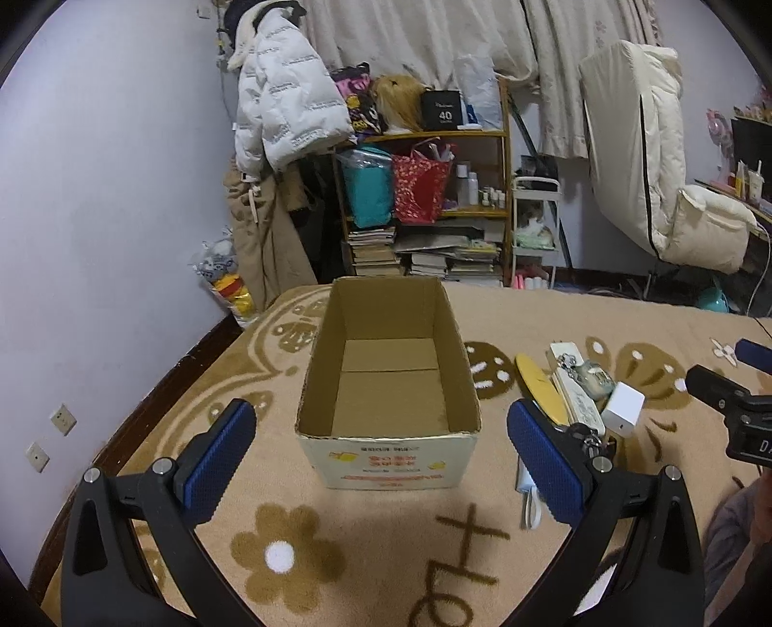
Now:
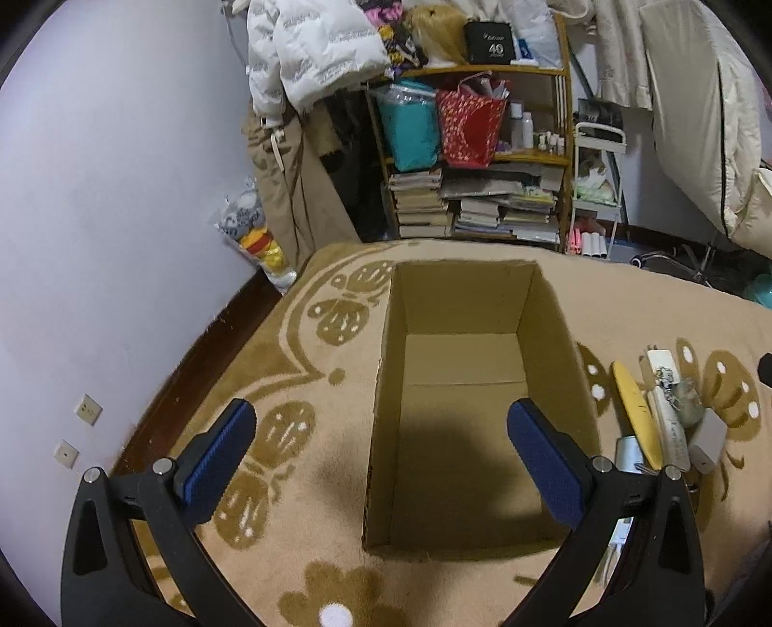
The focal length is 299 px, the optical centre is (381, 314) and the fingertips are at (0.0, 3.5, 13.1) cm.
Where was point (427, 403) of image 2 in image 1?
[359, 384]
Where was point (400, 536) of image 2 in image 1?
[334, 478]
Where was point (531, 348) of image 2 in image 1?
[440, 345]
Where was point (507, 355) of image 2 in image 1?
[425, 351]
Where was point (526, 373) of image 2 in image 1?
[438, 363]
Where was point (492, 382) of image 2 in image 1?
[412, 369]
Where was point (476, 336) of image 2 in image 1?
[401, 340]
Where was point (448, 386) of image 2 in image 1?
[376, 372]
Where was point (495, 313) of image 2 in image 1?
[415, 322]
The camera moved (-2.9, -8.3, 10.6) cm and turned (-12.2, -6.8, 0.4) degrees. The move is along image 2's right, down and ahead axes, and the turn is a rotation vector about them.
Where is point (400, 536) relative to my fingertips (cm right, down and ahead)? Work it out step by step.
Match in image 1: (334, 478)
Lens distortion: too large to triangulate
Depth by eye ≈ 20.0 cm
Right of the camera ≈ 1.6 cm
Down from the camera ≈ 18.7 cm
From the fingertips = (right, down, depth) - fingertips = (1.6, 18.7, 20.0) - (0.0, 3.5, 13.1) = (1.6, 15.2, 6.9) cm
If I closed now, would that point be between the fingertips? no
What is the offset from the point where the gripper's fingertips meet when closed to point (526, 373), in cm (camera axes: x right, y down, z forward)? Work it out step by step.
Match in image 1: (438, 363)
Lens distortion: too large to triangulate
Depth by eye ≈ 28.9 cm
Right of the camera ≈ 15.5 cm
Down from the camera ≈ 6.3 cm
From the fingertips = (right, down, depth) - fingertips = (15.5, 6.3, 28.9) - (0.0, 3.5, 13.1) = (15.5, 2.8, 15.8) cm
If I closed now, would that point be between the fingertips? no
